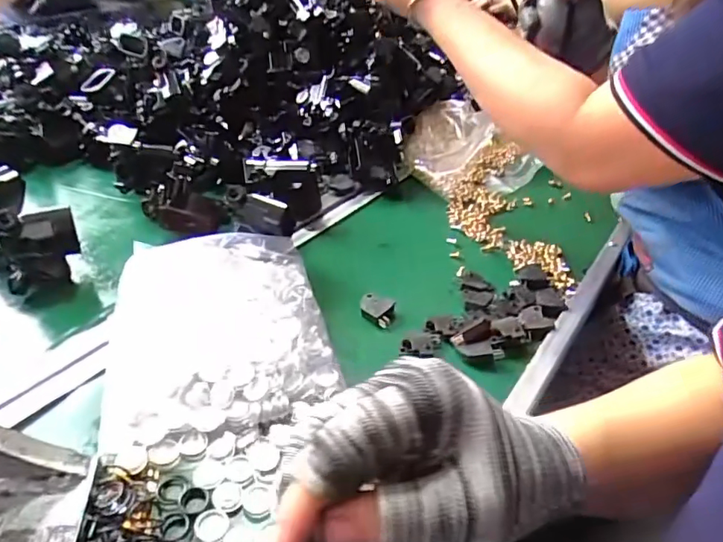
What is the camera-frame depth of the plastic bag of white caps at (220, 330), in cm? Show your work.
Edges: (104, 382), (343, 382)
Real span parallel to the image plane ≈ 18.6 cm
Apparent span = 343 - 104 = 239 px
Focal length ≈ 520 px
Depth = focal length * real span / apparent span = 520 * 18.6 / 239 = 40.5 cm
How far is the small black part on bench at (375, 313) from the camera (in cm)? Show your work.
Edges: (359, 306), (395, 306)
Real span parallel to the image plane ≈ 3.1 cm
Apparent span = 395 - 359 = 36 px
Depth = focal length * real span / apparent span = 520 * 3.1 / 36 = 44.8 cm
